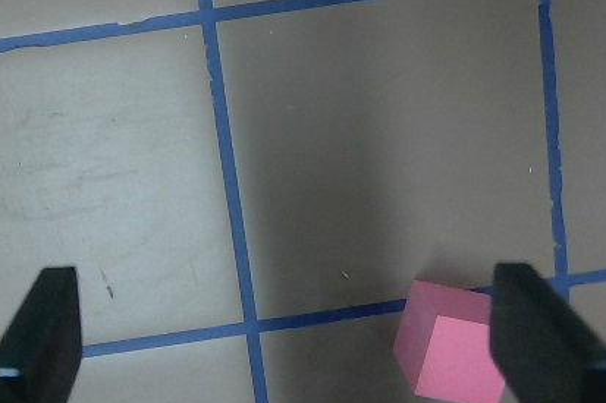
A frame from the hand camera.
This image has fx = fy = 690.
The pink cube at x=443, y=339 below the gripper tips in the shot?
Yes.
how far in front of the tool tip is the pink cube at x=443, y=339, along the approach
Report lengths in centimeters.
Still 27.8 centimeters.
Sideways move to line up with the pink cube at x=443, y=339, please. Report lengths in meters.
0.124 meters to the right or so.
